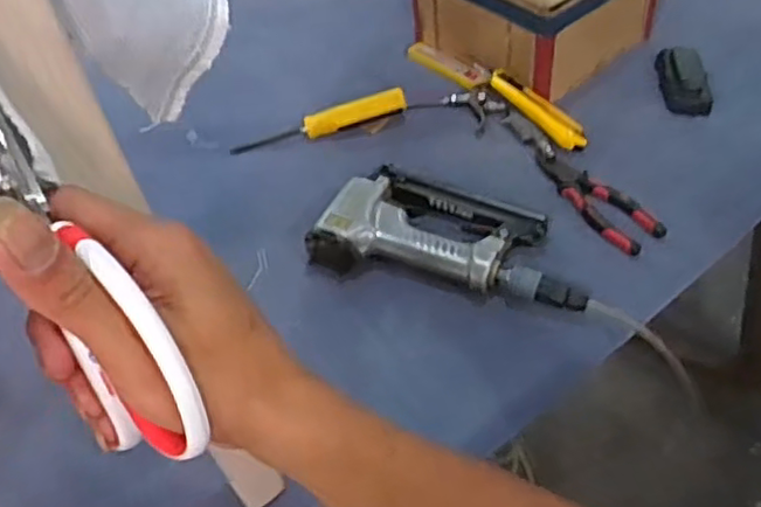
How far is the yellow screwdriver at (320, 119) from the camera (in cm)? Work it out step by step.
Edge pixels: (229, 152), (405, 96)
True span across the view ≈ 20.2 cm
Span in pixels = √((405 − 229)² + (152 − 96)²) = 185 px
Focal length ≈ 740 px
Depth = focal length × true span ÷ span in pixels = 740 × 20.2 ÷ 185 = 80.8 cm
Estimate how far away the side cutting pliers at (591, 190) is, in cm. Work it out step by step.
Edge pixels: (535, 159), (640, 244)
True span across the view ≈ 13.6 cm
Span in pixels = √((640 − 535)² + (244 − 159)²) = 135 px
Depth = focal length × true span ÷ span in pixels = 740 × 13.6 ÷ 135 = 74.5 cm
